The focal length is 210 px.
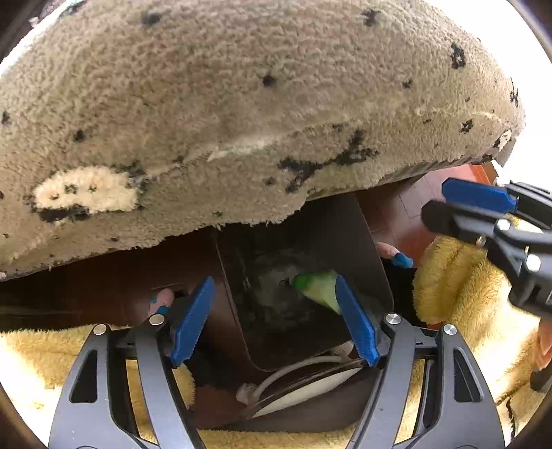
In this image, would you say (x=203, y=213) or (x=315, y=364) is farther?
(x=315, y=364)

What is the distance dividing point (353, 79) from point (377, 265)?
229mm

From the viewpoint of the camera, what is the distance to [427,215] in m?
0.093

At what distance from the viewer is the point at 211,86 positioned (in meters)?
0.079

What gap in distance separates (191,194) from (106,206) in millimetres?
66

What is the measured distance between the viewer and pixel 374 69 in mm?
90

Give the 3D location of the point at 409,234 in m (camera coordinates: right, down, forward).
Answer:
(0.401, 0.036, 0.552)

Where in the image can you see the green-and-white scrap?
[317, 287]

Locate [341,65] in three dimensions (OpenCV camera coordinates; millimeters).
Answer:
(34, -82, 85)

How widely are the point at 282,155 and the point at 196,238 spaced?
0.377m

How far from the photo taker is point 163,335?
66 mm

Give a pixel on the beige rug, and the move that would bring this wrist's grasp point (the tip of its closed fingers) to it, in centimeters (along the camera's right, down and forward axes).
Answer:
(241,104), offset (-1.7, -9.4, -3.7)

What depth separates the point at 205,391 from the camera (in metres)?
0.357

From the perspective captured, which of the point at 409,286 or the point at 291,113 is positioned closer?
the point at 291,113

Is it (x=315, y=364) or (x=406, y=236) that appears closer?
(x=315, y=364)

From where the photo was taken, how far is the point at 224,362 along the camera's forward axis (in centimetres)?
37.7

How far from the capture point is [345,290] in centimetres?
9.9

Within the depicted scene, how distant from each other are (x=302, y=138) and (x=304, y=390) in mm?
306

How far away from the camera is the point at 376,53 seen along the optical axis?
0.079 m
